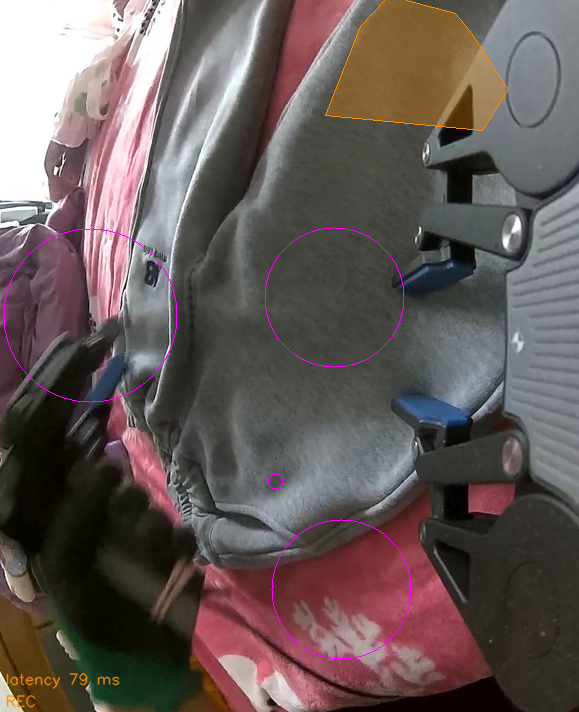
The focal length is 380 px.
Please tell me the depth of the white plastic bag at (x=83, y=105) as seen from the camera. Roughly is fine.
21 inches
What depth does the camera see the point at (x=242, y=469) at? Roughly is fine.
9 inches
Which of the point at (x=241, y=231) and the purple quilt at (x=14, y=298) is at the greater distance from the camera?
the purple quilt at (x=14, y=298)
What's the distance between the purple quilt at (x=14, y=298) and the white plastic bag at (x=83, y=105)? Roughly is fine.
16 inches
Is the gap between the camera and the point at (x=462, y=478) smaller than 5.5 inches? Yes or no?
yes
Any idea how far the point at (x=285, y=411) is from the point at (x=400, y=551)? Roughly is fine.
4 inches
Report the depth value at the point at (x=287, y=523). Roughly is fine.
8 inches
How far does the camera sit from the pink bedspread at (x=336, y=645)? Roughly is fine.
8 inches
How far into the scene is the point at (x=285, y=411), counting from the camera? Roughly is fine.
8 inches
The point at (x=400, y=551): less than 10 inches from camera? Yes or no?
yes
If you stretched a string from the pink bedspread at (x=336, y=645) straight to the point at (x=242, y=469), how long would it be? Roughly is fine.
5 inches
